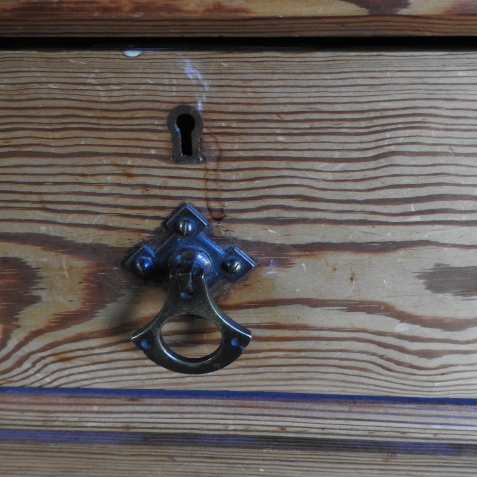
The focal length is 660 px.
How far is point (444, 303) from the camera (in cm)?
31.6
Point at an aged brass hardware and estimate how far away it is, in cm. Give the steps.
Position in the image: (190, 290)
Opposite edges: (182, 204), (197, 373)
Size in pixels = √((197 - 182)² + (373 - 204)²) = 170 px
Real size ≈ 7.8 cm
Distance from the camera = focal length × real size / size in pixels = 660 × 7.8 / 170 = 30.3 cm
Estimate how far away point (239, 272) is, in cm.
31.2
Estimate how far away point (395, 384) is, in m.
0.34
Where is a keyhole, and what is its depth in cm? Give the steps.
Position in the image: (185, 134)
Opposite edges: (183, 104), (188, 163)
Size in pixels = √((188 - 183)² + (163 - 104)²) = 59 px
Real size ≈ 2.7 cm
Distance from the camera = focal length × real size / size in pixels = 660 × 2.7 / 59 = 30.2 cm
